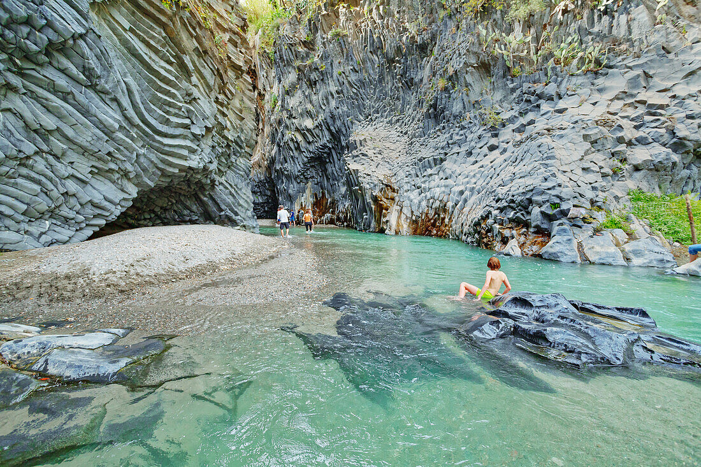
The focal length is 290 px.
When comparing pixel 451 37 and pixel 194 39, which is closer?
pixel 194 39

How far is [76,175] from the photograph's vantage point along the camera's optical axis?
8.54m

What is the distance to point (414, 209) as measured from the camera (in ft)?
66.3

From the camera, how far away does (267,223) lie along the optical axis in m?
36.7

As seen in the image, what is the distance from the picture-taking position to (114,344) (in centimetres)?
362

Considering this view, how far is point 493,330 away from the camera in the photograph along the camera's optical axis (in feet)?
13.3

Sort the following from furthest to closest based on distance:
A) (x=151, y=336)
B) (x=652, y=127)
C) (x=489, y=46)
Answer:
(x=489, y=46)
(x=652, y=127)
(x=151, y=336)

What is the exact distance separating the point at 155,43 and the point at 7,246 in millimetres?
8043

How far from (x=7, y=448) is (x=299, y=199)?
33.8 metres

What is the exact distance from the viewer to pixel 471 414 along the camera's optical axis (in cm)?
248

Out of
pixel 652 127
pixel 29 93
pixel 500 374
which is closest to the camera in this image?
pixel 500 374

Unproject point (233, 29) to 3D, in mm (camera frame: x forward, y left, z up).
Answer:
(15898, 6405, 11170)

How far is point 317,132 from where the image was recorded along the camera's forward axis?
97.1 ft

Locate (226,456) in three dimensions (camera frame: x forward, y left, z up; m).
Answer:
(2.04, 0.87, -1.57)

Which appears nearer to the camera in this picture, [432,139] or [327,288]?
[327,288]

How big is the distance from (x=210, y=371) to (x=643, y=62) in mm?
18792

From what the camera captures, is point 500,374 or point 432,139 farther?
point 432,139

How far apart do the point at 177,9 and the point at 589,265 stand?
17.0 meters

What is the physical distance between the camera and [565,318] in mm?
4008

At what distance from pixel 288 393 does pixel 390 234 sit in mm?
18576

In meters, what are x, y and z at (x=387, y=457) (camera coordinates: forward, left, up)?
(2.04, -0.26, -1.58)

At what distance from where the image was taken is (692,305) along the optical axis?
5.25 m

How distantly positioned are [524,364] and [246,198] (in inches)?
687
